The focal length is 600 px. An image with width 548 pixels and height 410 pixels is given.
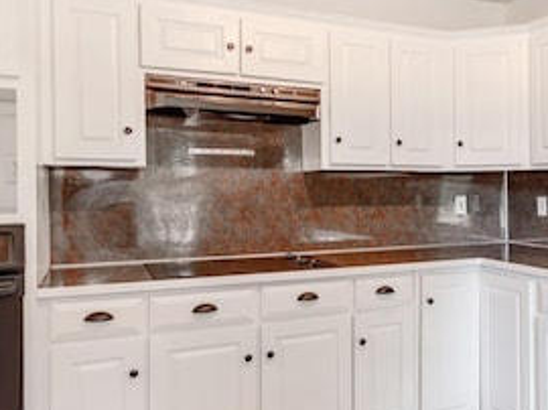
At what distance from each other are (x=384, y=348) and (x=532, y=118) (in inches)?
55.0

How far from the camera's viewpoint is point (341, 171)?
3.23 m

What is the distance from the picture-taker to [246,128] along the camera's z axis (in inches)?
127

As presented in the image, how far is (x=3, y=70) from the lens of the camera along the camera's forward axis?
2.39 m

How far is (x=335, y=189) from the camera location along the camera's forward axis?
11.0ft

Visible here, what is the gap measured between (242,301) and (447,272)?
99 cm

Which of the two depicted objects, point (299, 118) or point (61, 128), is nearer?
point (61, 128)

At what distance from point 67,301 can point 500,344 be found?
72.5 inches

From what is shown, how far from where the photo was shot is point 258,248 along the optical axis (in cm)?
322

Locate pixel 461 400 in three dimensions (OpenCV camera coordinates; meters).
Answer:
(0.93, 0.98, 2.83)

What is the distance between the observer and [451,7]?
363cm

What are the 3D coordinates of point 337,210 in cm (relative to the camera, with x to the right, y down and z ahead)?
(37, 3, 335)

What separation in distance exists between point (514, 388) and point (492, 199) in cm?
137

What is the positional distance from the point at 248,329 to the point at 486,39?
1915 millimetres

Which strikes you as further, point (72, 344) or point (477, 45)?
point (477, 45)

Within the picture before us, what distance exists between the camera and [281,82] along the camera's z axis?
2.88 metres

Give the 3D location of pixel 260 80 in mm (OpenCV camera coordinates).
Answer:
(-33, -565, 2855)

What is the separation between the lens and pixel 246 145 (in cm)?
321

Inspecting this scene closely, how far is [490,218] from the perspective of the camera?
3.58 meters

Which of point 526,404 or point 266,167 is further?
point 266,167

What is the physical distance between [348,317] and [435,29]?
1.76 metres
